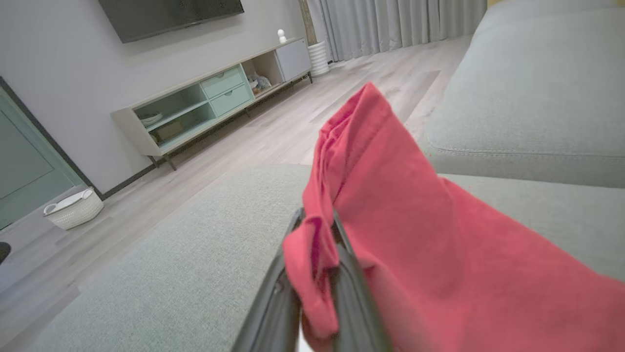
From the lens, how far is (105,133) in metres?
1.72

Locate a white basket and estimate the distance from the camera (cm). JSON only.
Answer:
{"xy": [73, 208], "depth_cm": 150.2}

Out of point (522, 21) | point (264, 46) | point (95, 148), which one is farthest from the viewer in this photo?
point (264, 46)

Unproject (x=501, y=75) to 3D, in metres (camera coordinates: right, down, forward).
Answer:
(0.424, -0.271, 0.526)

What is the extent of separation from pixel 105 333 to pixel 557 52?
987 millimetres

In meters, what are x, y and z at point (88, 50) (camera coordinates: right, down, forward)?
(-1.530, -0.994, 1.560)

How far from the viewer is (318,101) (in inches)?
84.22

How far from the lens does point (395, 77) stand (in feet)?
6.78

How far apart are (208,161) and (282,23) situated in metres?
2.10

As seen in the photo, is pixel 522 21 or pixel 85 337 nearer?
pixel 85 337

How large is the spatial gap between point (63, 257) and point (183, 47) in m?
1.80

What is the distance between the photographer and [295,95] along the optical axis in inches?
103.17

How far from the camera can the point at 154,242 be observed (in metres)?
0.39

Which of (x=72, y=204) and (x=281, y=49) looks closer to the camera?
(x=72, y=204)

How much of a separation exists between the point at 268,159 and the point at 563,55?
1258 mm

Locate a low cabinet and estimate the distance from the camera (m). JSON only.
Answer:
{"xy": [215, 102], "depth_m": 1.938}

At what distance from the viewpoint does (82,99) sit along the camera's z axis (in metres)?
1.58

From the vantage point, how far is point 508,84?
47.8 centimetres

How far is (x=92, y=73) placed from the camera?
62.99 inches
